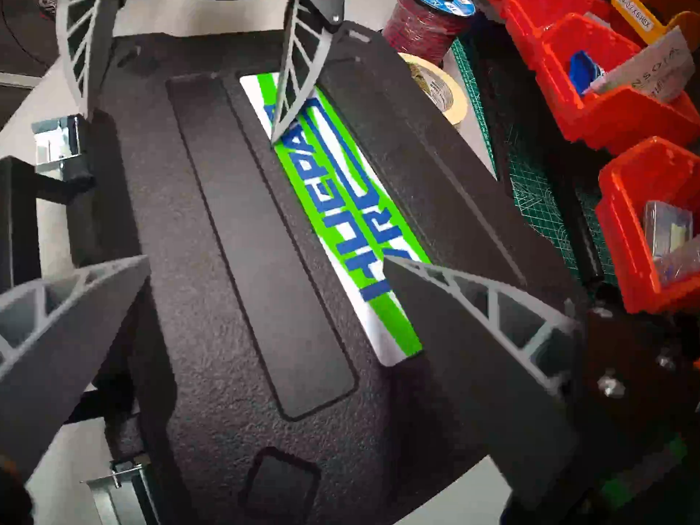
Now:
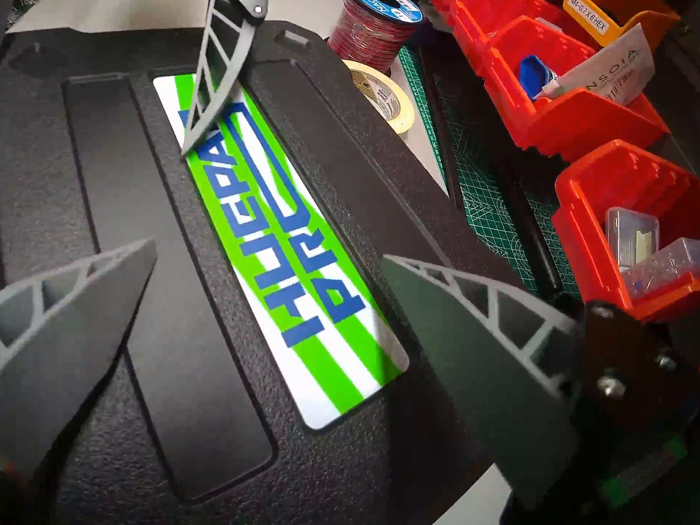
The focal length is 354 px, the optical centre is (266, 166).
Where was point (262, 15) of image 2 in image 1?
[339, 23]
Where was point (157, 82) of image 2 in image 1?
[243, 80]
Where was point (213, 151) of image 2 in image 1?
[295, 140]
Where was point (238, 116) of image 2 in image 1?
[313, 109]
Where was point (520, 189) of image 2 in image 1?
[568, 181]
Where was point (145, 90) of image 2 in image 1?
[234, 88]
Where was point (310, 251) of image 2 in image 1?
[380, 226]
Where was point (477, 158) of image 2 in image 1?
[527, 150]
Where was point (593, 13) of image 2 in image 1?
[638, 11]
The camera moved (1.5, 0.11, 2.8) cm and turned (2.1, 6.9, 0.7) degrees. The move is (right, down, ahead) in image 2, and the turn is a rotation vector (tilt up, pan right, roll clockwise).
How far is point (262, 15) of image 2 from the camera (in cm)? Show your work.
Same point in image 1: (339, 23)
Lens distortion: small
Without the rotation = (339, 23) rotated by (-2.1, -6.9, -0.7) degrees = (293, 40)
Shift in x = 293 − 262 = 31 px
Pixels from centre = 293 − 266 = 27 px
Depth = (focal length × move right − pixels from centre × move ahead) ÷ shift = (354 × 1.5 − 27 × 2.8) ÷ 31 = (531 − 75.6) ÷ 31 = 455.4 ÷ 31 = 14.7 cm
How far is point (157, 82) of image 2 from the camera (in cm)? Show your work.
Same point in image 1: (243, 80)
Lens distortion: small
Without the rotation = (243, 80) rotated by (-2.1, -6.9, -0.7) degrees = (199, 93)
Shift in x = 199 − 157 = 42 px
Pixels from centre = 199 − 266 = -67 px
Depth = (focal length × move right − pixels from centre × move ahead) ÷ shift = (354 × 1.5 − (-67) × 2.8) ÷ 42 = (531 − (-187.6)) ÷ 42 = 718.6 ÷ 42 = 17.1 cm
